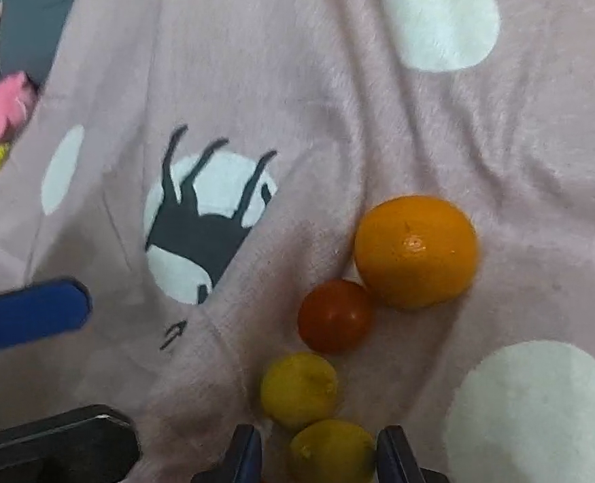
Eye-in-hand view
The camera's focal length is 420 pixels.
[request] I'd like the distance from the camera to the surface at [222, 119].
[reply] 7.4 inches
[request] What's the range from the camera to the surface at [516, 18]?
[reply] 6.1 inches
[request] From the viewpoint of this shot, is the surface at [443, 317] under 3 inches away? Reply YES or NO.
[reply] NO
